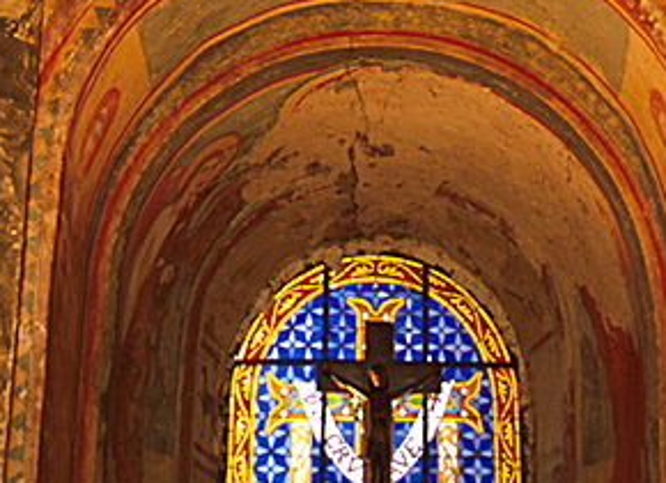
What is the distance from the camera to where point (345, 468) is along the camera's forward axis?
1281cm

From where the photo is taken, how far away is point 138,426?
11783 mm

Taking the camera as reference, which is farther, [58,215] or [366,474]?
[366,474]

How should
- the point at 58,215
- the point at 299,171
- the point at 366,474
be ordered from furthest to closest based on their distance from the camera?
the point at 299,171 → the point at 366,474 → the point at 58,215

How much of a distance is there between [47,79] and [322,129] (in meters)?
3.42

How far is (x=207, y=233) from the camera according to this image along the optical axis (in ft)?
41.2

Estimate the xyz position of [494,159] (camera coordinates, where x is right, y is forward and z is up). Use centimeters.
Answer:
(113, 1233, 57)

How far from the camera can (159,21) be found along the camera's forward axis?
33.0 ft

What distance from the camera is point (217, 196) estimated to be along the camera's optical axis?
40.6ft

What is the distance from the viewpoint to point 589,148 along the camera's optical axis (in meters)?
11.2

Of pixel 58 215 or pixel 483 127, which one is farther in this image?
pixel 483 127

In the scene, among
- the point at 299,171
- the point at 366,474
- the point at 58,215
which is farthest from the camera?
the point at 299,171

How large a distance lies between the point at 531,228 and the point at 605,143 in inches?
75.3

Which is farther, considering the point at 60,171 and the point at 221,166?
the point at 221,166

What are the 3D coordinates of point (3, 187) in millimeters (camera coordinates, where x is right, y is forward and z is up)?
(-1669, 8992, 274)

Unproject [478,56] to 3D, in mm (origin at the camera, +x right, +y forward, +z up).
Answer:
(938, 11310, 1188)

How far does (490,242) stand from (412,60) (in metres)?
2.40

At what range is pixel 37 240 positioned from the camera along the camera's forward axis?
896cm

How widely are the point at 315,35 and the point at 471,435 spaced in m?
3.72

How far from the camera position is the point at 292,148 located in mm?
12501

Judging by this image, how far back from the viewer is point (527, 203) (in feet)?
41.1

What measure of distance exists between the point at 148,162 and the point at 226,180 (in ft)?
4.41

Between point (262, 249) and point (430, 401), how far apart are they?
1697 millimetres
